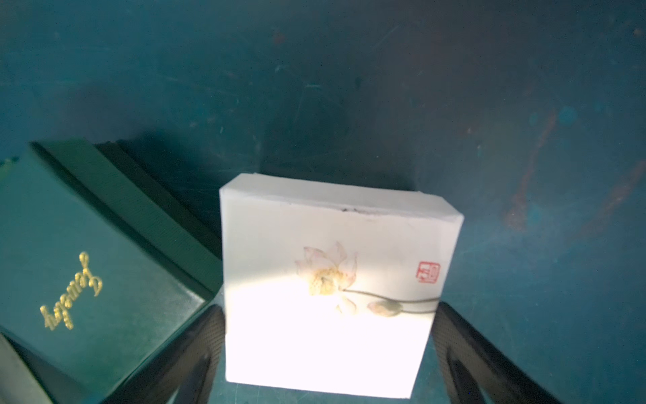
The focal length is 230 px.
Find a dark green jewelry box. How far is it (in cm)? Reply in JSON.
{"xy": [111, 264], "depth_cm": 9.0}
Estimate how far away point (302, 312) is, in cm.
8.9
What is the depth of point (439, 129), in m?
0.107
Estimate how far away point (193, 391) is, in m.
0.080
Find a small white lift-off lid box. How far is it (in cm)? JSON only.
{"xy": [319, 243], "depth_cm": 8.1}
